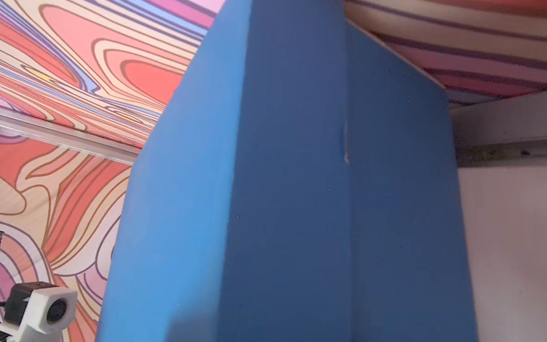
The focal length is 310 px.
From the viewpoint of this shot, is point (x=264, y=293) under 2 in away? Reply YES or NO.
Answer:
NO
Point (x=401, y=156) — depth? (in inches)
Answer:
Estimated at 5.5 in.
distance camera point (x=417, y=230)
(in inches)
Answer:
It's 5.3 in away.
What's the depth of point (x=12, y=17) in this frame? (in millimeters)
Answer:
It's about 236 mm away.
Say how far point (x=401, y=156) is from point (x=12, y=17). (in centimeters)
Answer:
The distance is about 28.8 cm.
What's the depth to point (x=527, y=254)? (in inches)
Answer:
4.9 in or so.
